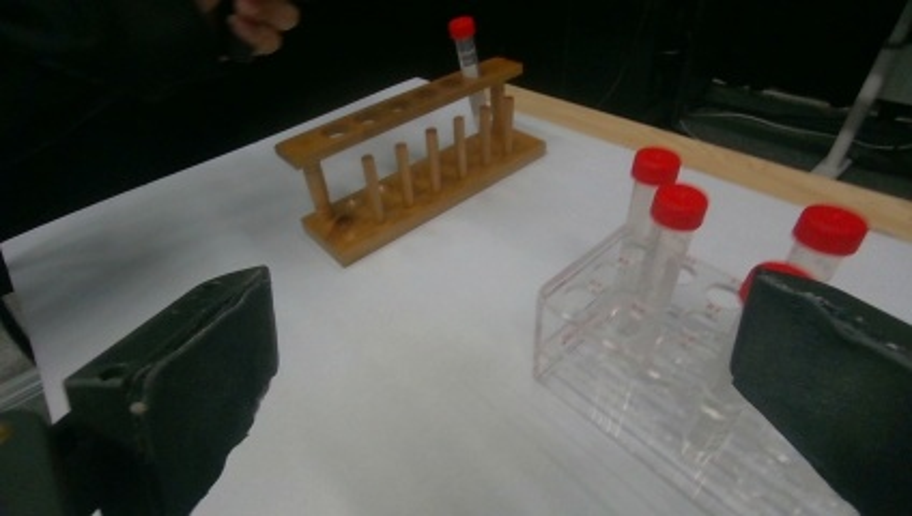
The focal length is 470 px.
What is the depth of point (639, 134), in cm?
53.5
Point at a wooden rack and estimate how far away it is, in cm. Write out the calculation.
Position in the image: (355, 222)
Endpoints: (392, 98), (439, 211)
Span in the image = sqrt((439 - 392)^2 + (211 - 98)^2) = 122 px
Actual span: about 10.3 cm
Depth = focal length * actual span / span in the image = 470 * 10.3 / 122 = 39.7 cm
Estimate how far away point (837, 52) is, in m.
1.69
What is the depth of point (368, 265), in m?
0.37
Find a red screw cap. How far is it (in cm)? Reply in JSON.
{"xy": [831, 228], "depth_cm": 16.8}
